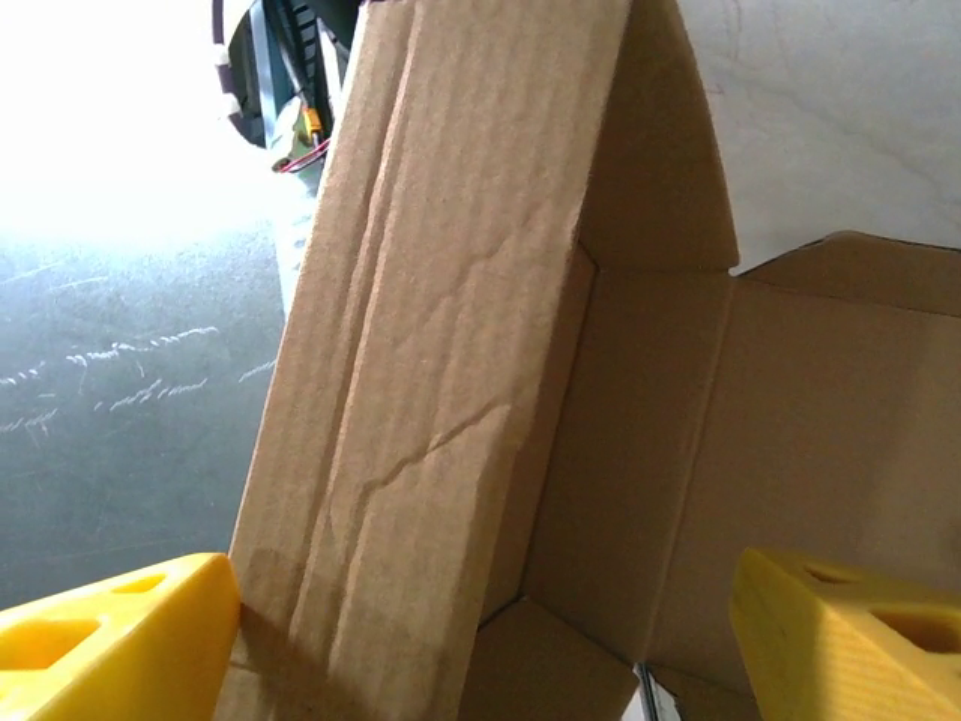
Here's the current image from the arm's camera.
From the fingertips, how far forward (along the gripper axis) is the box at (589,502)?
Close to 11 centimeters.
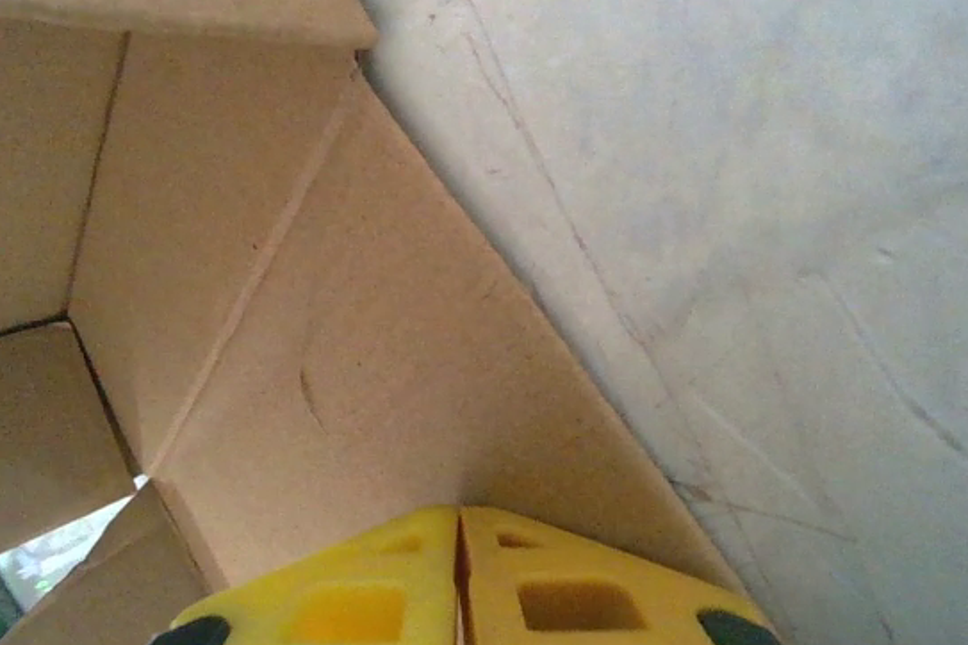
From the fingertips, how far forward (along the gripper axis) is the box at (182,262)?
Close to 4 centimeters.
